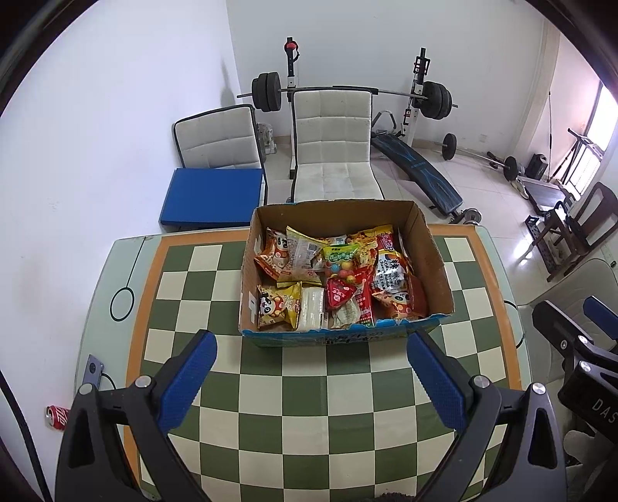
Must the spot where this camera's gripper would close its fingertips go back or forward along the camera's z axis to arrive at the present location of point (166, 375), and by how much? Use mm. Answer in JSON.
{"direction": "back", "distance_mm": 59}

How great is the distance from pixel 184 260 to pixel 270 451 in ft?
1.589

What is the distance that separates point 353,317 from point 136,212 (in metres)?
0.871

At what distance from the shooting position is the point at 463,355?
400 mm

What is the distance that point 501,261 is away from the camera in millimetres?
520

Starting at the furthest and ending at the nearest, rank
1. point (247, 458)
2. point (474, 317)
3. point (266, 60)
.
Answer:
point (266, 60) > point (474, 317) > point (247, 458)

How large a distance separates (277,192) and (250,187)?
0.838 m

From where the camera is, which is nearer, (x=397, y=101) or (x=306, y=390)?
(x=306, y=390)

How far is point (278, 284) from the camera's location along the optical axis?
0.480 metres

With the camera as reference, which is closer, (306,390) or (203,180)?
(306,390)

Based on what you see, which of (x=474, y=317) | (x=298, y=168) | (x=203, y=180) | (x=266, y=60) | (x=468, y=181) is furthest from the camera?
(x=468, y=181)

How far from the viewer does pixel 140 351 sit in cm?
42.1

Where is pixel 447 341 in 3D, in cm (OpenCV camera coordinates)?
(29.3, 17.1, 42.1)

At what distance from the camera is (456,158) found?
7.215ft

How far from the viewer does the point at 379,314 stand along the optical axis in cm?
44.1

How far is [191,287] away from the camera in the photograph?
50.8 cm

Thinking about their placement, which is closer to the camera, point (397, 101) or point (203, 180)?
point (203, 180)

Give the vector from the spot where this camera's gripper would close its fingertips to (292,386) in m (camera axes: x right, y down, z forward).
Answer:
(-0.032, 0.192, 0.258)

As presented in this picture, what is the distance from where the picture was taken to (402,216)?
0.501 meters

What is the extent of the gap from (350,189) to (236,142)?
25.71 inches

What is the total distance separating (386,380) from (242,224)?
820mm

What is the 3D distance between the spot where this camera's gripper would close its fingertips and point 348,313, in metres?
0.314

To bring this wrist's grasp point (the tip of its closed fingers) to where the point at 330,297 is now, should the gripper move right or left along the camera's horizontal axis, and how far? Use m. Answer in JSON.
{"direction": "right", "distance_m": 0.037}

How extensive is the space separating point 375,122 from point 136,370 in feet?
8.181

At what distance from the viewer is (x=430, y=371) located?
0.279 feet

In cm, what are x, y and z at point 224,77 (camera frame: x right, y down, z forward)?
(-69.4, -150.6, 141.1)

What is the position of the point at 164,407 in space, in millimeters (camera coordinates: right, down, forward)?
(-51, 51, 60)
